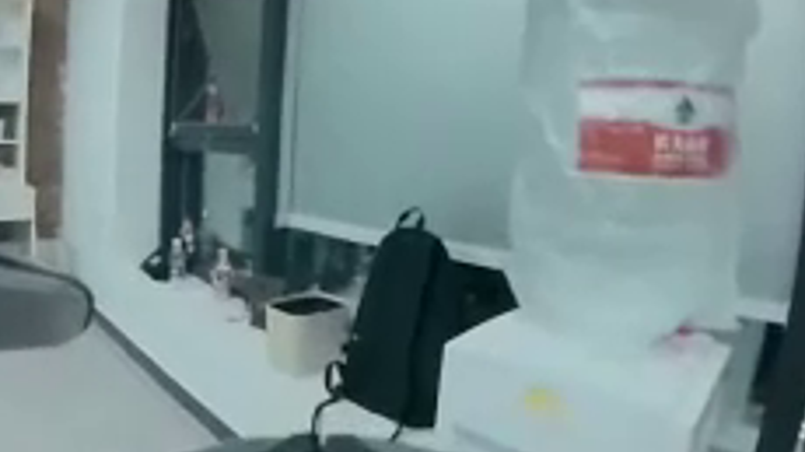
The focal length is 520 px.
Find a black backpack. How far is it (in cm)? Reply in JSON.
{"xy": [411, 299], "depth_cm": 124.6}
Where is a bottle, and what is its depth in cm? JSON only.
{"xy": [638, 26], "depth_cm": 47.9}
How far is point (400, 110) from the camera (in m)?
1.557
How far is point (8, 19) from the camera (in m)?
2.664
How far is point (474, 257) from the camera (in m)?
1.382
